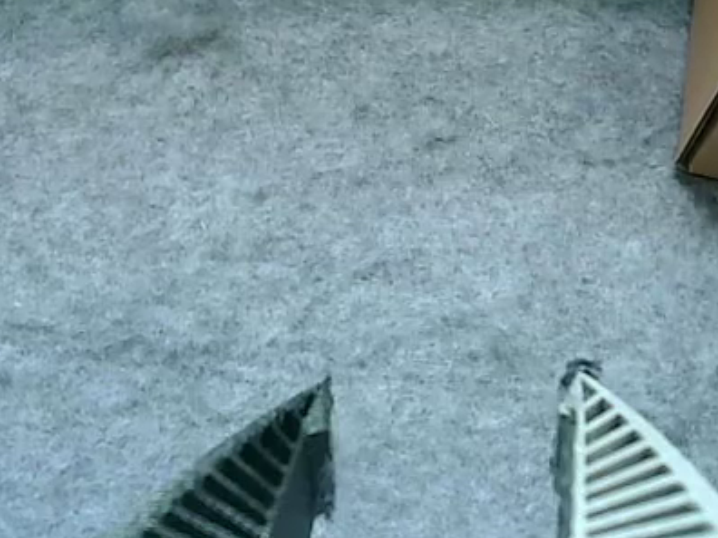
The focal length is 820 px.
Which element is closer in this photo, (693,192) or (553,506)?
(553,506)

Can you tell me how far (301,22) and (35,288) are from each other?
0.418 feet

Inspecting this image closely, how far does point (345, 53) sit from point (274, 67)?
0.025 metres

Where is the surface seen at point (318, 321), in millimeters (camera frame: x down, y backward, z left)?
(15, -231, 12)

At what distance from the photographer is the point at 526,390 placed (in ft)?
0.727

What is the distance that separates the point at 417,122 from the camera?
0.873 feet

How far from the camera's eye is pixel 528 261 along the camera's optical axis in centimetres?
24.1

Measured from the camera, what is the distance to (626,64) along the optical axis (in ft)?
0.918

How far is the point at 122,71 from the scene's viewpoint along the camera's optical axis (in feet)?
0.903

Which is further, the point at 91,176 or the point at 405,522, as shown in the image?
the point at 91,176

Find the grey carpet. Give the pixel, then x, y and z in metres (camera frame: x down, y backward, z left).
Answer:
(160,178), at (-0.028, -0.254, 0.061)

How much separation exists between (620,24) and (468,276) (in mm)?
118

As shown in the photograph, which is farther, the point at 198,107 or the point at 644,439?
the point at 198,107

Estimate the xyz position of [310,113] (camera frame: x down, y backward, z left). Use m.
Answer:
(-0.051, -0.268, 0.016)

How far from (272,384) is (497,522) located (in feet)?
0.226

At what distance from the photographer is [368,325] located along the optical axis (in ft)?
0.757

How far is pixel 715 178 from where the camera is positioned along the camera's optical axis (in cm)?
25.5

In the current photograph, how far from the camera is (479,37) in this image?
28.5 centimetres
